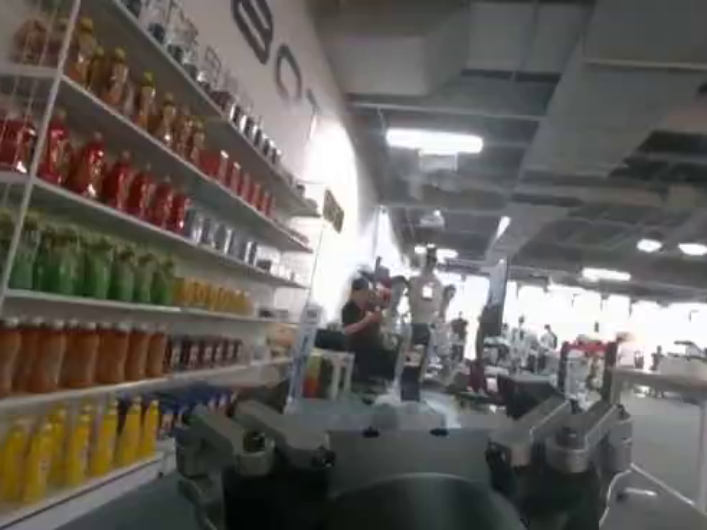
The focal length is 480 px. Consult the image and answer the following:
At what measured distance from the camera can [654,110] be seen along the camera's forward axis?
14.753ft

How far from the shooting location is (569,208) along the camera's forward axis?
7.808 meters

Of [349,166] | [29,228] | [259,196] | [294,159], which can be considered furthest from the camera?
[349,166]

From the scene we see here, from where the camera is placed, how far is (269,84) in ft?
11.911

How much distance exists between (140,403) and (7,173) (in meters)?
1.168

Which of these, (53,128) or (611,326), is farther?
(611,326)

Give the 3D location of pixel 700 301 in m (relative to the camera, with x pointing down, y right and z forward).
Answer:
(0.623, 5.914, 7.783)

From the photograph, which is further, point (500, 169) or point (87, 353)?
point (500, 169)

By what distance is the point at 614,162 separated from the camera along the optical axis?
5.725 metres

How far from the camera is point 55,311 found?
1718 mm

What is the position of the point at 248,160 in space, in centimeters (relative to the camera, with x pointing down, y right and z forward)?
(-62.6, -62.8, 291.0)

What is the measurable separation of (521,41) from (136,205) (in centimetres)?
415.7

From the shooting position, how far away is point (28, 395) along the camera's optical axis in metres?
1.471

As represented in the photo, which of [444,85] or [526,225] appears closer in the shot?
[444,85]

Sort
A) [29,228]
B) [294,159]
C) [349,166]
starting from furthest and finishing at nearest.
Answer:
[349,166] → [294,159] → [29,228]

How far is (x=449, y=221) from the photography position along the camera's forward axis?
867.7 centimetres

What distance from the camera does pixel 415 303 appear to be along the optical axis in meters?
3.724

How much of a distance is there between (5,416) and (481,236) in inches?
311.18

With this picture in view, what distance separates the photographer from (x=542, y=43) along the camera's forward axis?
4.578 meters

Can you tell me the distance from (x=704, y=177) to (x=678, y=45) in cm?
390.1

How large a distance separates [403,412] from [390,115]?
434.9 centimetres

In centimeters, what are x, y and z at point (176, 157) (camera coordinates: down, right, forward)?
(-43.5, -71.7, 197.4)

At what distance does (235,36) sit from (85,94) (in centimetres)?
185.6
